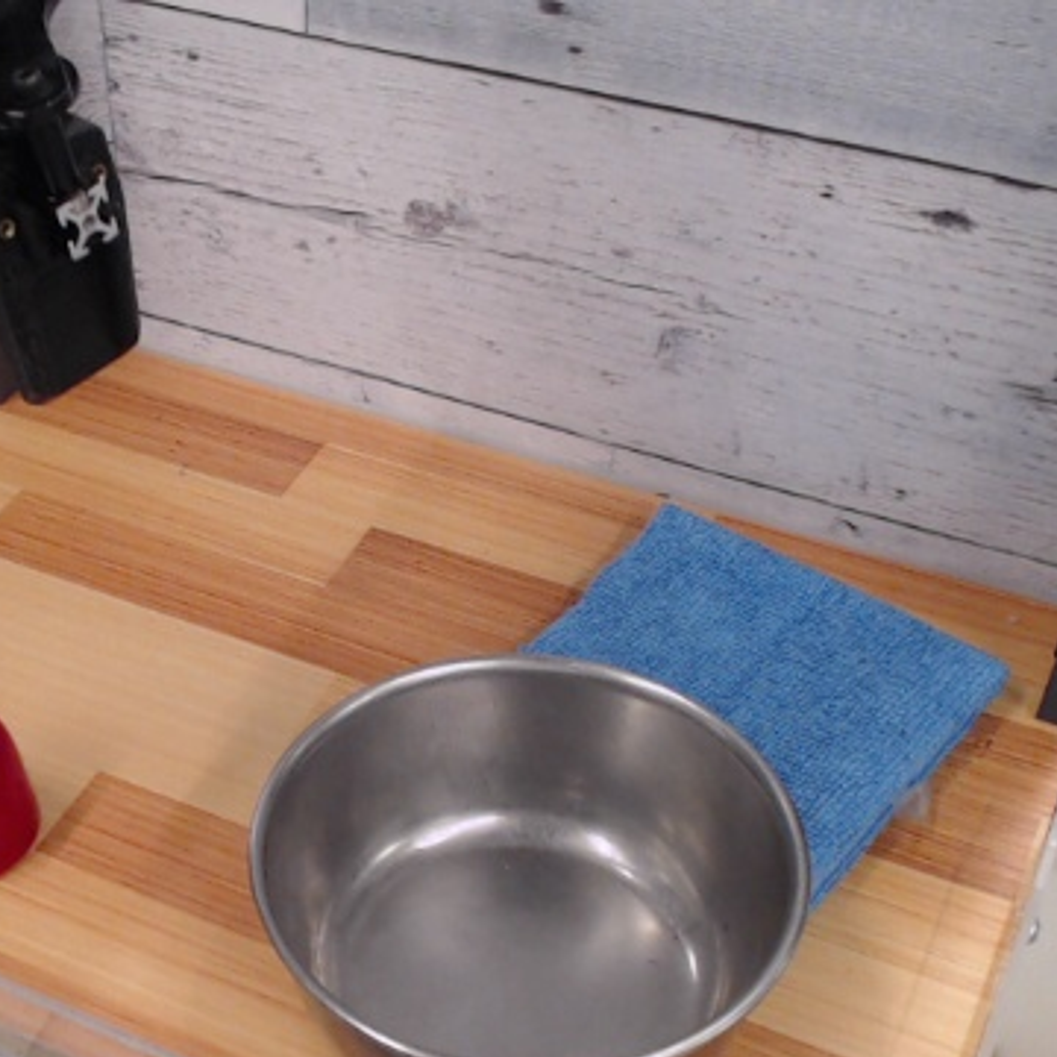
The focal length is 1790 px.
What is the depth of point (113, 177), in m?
0.319
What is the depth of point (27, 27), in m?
0.310
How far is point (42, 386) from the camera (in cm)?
33.9
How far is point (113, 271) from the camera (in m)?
0.338
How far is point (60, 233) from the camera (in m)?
0.309
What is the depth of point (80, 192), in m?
0.305
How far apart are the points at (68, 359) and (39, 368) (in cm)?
1.0
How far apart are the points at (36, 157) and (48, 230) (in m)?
0.012
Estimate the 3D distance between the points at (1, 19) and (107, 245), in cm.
4.3
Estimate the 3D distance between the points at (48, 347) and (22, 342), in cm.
0.5
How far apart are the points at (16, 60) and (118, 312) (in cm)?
5.6
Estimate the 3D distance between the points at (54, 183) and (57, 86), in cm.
1.7
